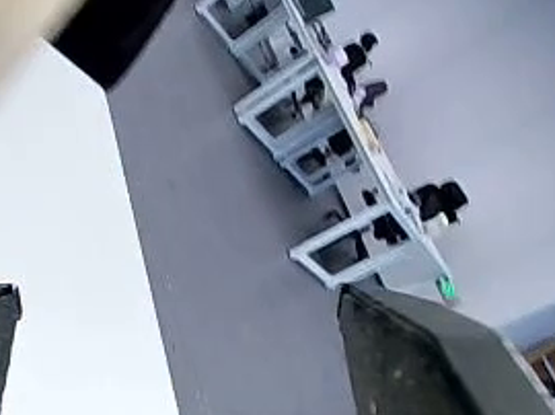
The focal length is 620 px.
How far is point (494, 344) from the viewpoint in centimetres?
7.3

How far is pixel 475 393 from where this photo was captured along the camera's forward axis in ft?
0.21

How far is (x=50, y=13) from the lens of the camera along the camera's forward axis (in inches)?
3.74

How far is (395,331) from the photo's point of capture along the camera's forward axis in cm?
7.9

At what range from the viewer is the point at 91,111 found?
661mm

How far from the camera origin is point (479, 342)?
7.3cm
